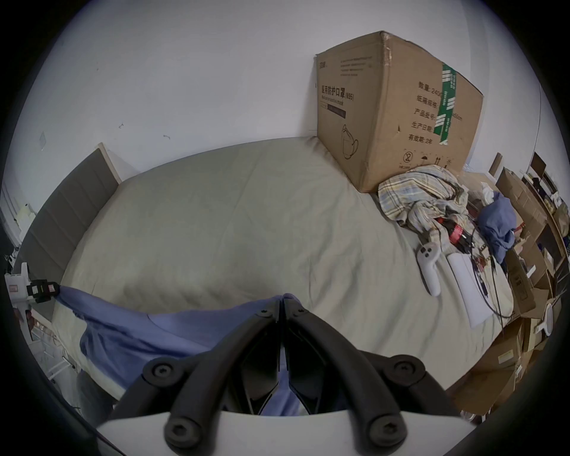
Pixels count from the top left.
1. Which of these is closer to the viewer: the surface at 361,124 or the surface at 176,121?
The surface at 361,124
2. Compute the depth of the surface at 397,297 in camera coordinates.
28.0 centimetres
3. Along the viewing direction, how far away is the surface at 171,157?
88.5 centimetres
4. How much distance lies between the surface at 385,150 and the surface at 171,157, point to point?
117.2 centimetres
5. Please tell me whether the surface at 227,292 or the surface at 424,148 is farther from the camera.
The surface at 424,148
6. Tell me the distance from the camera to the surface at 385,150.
39.8 centimetres
